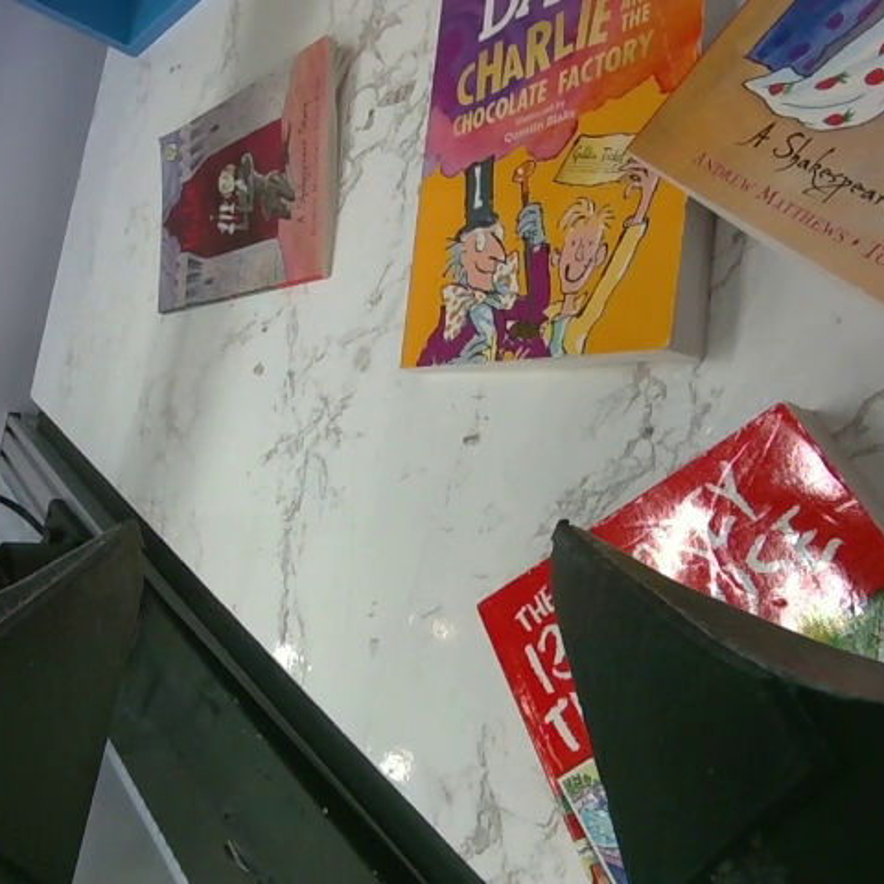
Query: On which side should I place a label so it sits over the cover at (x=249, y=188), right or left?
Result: left
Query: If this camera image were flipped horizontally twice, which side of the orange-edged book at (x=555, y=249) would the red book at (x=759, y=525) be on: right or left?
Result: right
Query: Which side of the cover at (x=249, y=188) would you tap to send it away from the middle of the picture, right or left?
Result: right
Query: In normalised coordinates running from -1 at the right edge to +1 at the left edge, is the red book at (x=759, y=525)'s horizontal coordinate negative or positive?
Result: negative
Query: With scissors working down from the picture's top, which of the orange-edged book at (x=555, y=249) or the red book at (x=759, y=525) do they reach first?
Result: the orange-edged book
